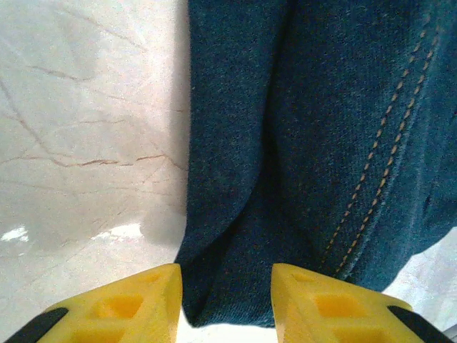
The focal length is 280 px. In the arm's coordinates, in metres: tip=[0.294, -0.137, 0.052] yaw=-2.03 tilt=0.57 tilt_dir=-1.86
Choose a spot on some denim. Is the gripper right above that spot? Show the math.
Denim: pixel (323, 156)
Going straight down, the gripper lands at: (202, 251)
Error right in the image ≈ 0.038 m
Error up in the image ≈ 0.036 m
Image right, in the arm's axes = (cos(yaw), sin(yaw)) = (cos(-2.03), sin(-2.03)) = (-0.443, -0.896)
Image up, in the arm's axes = (-sin(yaw), cos(yaw)) = (0.896, -0.443)
Move = error right * image right + error up * image up = 0.038 * (-0.443, -0.896) + 0.036 * (0.896, -0.443) = (0.015, -0.050) m
Goal = tip + move = (0.294, -0.137) + (0.015, -0.050) = (0.309, -0.187) m
Length of the move = sqrt(0.015^2 + (-0.050)^2) = 0.052 m
Lined up (within 0.02 m)? 0.052 >= 0.02, so no
